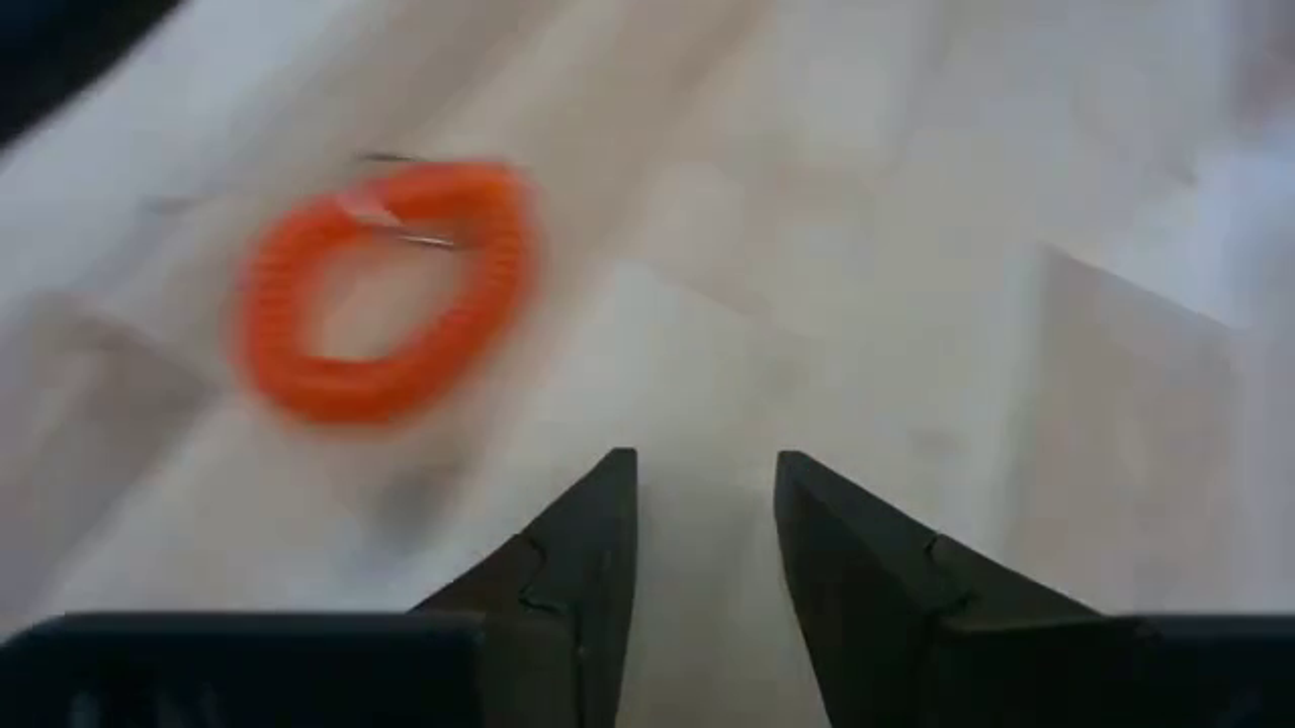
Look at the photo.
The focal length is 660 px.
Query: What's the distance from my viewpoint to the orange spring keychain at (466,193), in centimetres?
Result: around 13 cm
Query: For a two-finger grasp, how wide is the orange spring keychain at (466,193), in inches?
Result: around 2 in
